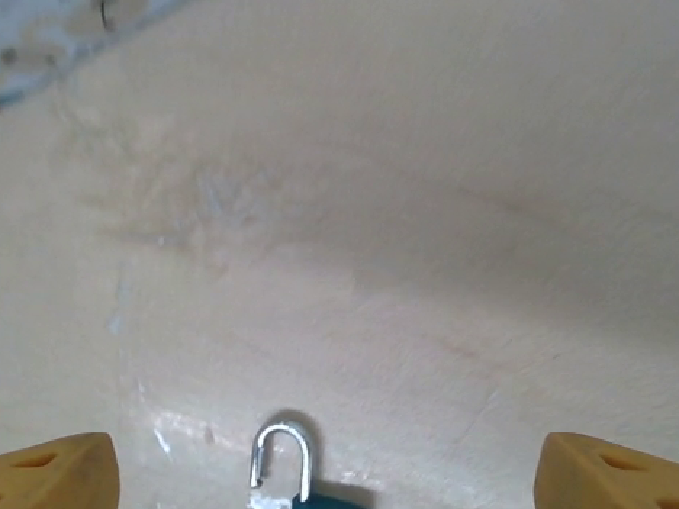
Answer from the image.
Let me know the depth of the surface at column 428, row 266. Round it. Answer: 17 cm
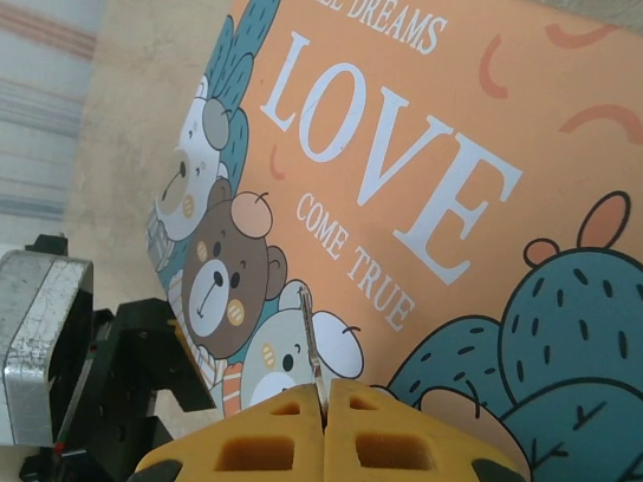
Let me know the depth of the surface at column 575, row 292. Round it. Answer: 7 cm
